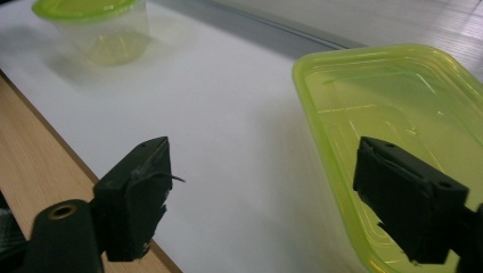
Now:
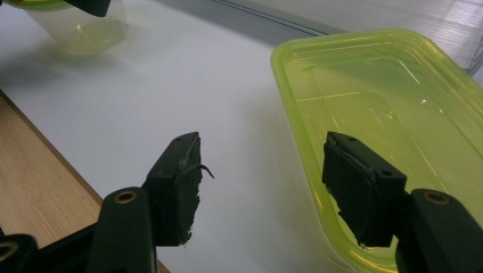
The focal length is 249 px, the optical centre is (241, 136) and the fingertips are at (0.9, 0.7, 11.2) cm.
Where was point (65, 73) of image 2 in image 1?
[85, 83]
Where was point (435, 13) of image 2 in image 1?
[452, 27]
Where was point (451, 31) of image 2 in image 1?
[468, 46]
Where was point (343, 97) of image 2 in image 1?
[361, 109]
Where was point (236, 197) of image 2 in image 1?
[247, 205]
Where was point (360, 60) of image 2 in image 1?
[379, 75]
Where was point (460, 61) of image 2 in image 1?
[480, 77]
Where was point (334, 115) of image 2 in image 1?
[354, 126]
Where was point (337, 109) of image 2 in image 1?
[356, 121]
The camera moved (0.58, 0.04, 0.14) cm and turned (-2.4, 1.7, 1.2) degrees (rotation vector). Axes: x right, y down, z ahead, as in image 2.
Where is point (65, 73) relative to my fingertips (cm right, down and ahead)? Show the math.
Same point in image 1: (85, 83)
Lens distortion: small
With the camera's turn undone = (85, 83) rotated by (2.4, -1.7, -1.2) degrees = (72, 74)
Shift in x = 72 − 65 = 7 px, too small to triangulate
Depth by eye ≈ 25.5 cm
Right of the camera ≈ -18.2 cm
Down from the camera ≈ -6.5 cm
From the fingertips = (right, down, depth) − fingertips = (-18.2, -6.5, 25.5) − (0.9, 0.7, 11.2) = (-19.1, -7.2, 14.3) cm
Would the fingertips close on that exact spot? no
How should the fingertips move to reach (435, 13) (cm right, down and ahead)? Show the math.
Same point in image 1: (452, 27)
Lens distortion: small
With the camera's turn undone = (452, 27) rotated by (2.4, -1.7, -1.2) degrees = (441, 13)
Shift in x = 441 − 435 = 6 px, too small to triangulate
Depth by eye ≈ 25.1 cm
Right of the camera ≈ 19.9 cm
Down from the camera ≈ -12.6 cm
From the fingertips = (right, down, depth) − fingertips = (19.9, -12.6, 25.1) − (0.9, 0.7, 11.2) = (19.0, -13.3, 13.9) cm
Would the fingertips close on that exact spot? no
